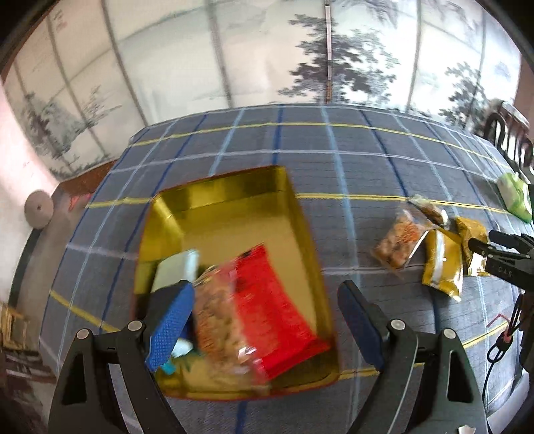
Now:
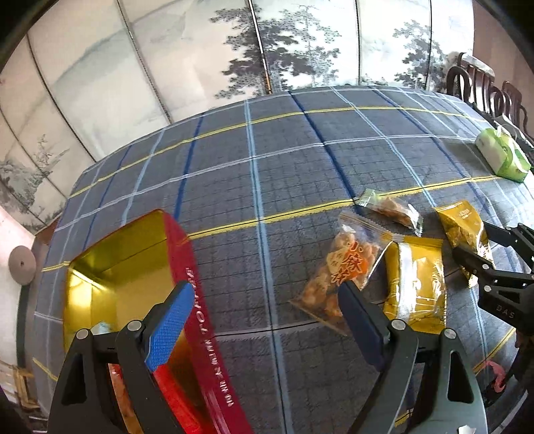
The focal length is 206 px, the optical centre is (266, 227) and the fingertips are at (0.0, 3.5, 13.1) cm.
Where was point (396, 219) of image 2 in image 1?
[433, 217]
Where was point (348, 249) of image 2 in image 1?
[408, 223]
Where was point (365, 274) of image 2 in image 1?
[416, 241]
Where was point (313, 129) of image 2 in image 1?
[379, 142]
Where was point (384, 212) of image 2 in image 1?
[427, 210]
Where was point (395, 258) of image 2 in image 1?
[433, 238]
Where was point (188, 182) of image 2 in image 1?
[280, 156]
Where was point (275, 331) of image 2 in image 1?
[356, 271]
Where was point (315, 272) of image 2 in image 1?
[386, 234]
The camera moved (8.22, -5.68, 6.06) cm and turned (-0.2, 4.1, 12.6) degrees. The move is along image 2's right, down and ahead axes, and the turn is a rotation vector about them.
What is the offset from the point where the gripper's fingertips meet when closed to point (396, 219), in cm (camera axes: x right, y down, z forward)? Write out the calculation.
Match in image 1: (433, 217)
Lens distortion: too large to triangulate
Depth ≈ 17.5 cm
Right of the camera ≈ 12.9 cm
Down from the camera ≈ -0.7 cm
From the fingertips = (right, down, depth) - fingertips = (12.9, -0.7, 17.5) - (0.0, 3.5, 13.1) = (12.9, -4.2, 4.4) cm
If I closed now, would that point be between the fingertips? no
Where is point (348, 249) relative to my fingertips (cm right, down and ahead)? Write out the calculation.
Match in image 1: (408, 223)
Lens distortion: too large to triangulate
Depth ≈ 14.8 cm
Right of the camera ≈ 6.3 cm
Down from the camera ≈ 1.7 cm
From the fingertips = (right, down, depth) - fingertips = (6.3, 1.7, 14.8) - (0.0, 3.5, 13.1) = (6.3, -1.8, 1.7) cm
If I closed now, would that point be between the fingertips? no
